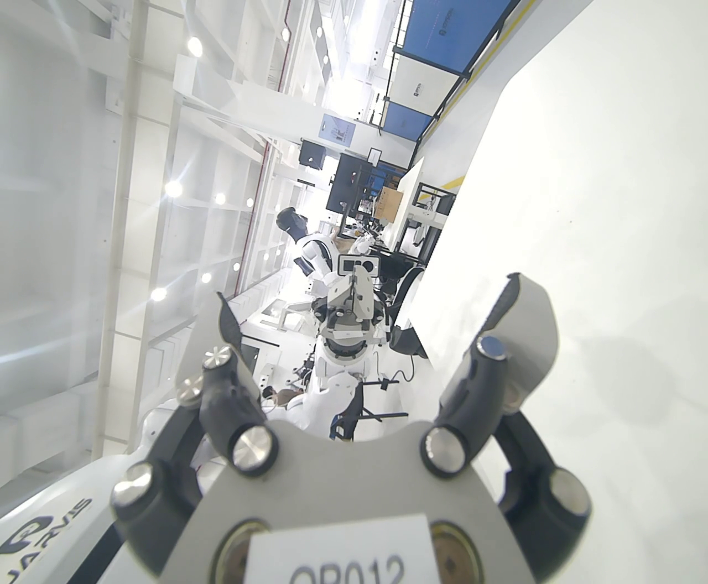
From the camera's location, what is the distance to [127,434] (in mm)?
3961

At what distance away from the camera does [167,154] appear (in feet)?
12.01

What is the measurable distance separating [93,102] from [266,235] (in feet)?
11.04

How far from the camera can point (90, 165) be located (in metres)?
3.31

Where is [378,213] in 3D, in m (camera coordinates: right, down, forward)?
(0.147, -0.479, 1.848)

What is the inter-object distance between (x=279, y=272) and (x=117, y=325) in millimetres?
3079

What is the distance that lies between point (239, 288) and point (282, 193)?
8.301 feet

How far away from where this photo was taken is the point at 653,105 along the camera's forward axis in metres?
0.21

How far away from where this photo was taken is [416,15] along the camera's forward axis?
8.228 ft

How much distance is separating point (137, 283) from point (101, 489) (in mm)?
4706

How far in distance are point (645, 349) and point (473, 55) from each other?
3.75 m

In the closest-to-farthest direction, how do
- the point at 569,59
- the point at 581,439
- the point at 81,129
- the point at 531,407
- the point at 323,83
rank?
the point at 581,439 < the point at 531,407 < the point at 569,59 < the point at 81,129 < the point at 323,83

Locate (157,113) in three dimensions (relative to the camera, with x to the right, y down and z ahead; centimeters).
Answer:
(-294.2, -240.3, 356.7)

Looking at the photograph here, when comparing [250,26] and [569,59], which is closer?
[569,59]

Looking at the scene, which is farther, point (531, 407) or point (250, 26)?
point (250, 26)

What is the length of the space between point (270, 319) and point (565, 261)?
5982mm

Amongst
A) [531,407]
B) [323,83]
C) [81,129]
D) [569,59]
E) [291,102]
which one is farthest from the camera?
[323,83]

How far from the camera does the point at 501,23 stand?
232.8 centimetres

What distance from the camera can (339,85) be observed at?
5631mm

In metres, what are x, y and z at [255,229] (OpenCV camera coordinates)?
(-2.459, -1.177, 5.898)

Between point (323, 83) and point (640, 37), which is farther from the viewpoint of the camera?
point (323, 83)

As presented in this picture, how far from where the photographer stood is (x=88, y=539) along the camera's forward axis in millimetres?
252

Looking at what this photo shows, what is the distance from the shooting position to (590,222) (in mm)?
240
